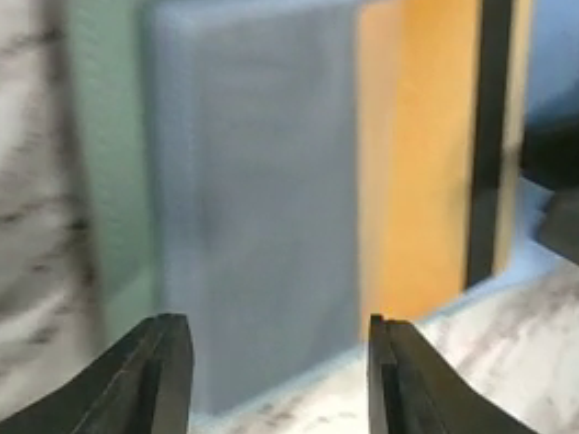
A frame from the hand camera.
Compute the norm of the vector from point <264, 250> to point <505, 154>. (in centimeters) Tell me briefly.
The straight-line distance between point <264, 250> and point <505, 154> is 7.5 cm.
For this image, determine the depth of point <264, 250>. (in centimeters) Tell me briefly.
From where the picture was taken, point <264, 250> is about 18.4 cm away.
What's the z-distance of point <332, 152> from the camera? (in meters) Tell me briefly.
From where the picture was taken, point <332, 152> is about 0.185 m away.
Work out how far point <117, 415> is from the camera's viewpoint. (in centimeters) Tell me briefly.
Point <117, 415> sits 10.6 cm from the camera.
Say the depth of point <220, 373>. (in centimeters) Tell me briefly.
Point <220, 373> is at a depth of 19.1 cm.
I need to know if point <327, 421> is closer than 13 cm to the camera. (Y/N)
N
